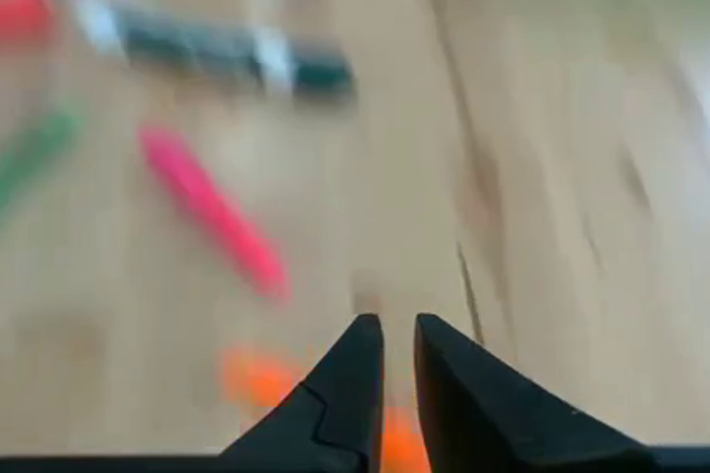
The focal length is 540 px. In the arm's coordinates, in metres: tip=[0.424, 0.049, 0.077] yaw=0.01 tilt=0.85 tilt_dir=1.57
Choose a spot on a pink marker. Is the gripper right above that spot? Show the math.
Pink marker: pixel (169, 156)
Going straight down, the gripper lands at: (383, 421)
Gap right in the image ≈ -0.083 m
Gap up in the image ≈ 0.098 m
Image right, in the arm's axes = (cos(yaw), sin(yaw)) = (cos(0.01), sin(0.01)) = (1.000, 0.010)
Image up, in the arm's axes = (-sin(yaw), cos(yaw)) = (-0.010, 1.000)
Move = gap right * image right + gap up * image up = -0.083 * (1.000, 0.010) + 0.098 * (-0.010, 1.000) = (-0.084, 0.097) m
Target = tip + move = (0.424, 0.049) + (-0.084, 0.097) = (0.340, 0.146) m
Length of the move = sqrt((-0.084)^2 + 0.097^2) = 0.128 m
Lined up (within 0.02 m)? 0.128 >= 0.02, so no
